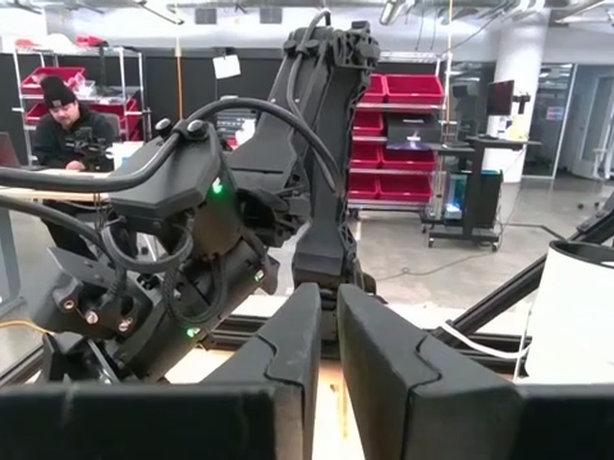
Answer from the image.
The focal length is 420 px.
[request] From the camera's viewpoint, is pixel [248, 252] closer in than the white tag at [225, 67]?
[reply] Yes
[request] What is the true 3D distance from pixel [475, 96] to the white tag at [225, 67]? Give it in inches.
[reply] Approx. 104.9 in
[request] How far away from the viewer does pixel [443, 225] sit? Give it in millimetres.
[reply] Approx. 3980 mm
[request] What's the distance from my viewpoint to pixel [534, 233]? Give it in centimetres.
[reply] Approx. 418.9 cm
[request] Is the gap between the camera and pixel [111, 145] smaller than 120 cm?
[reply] No
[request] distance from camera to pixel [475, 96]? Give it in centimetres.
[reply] Approx. 448.4 cm
